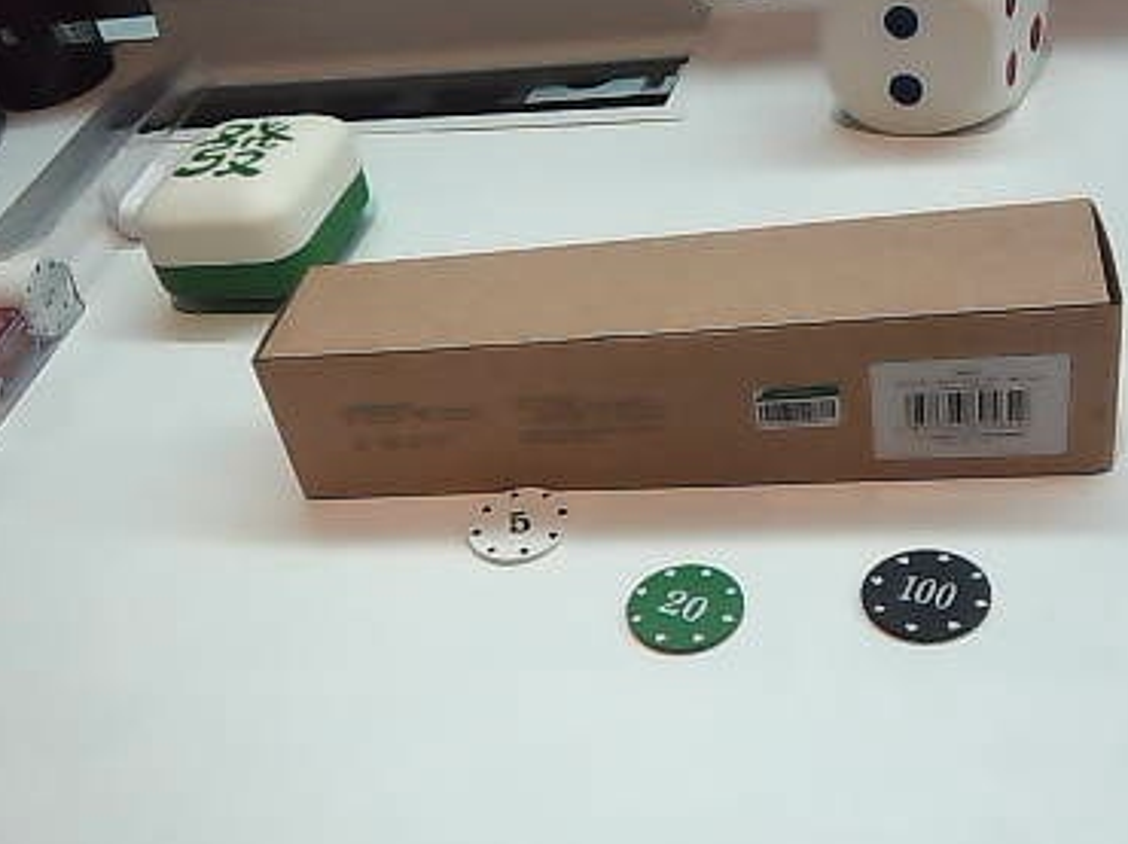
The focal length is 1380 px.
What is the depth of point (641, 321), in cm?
47.1
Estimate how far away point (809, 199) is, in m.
0.63
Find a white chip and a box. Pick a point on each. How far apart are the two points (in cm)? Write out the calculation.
White chip: at (513, 528), depth ~ 50.6 cm
Box: at (940, 345), depth ~ 44.3 cm
Gap in the image plane ~ 14.8 cm
Depth gap = 50.6 - 44.3 = 6.3 cm
Total distance = sqrt(gap in the image plane**2 + depth gap**2) = sqrt(14.8**2 + 6.3**2) = 16.1 cm
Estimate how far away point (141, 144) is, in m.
0.85
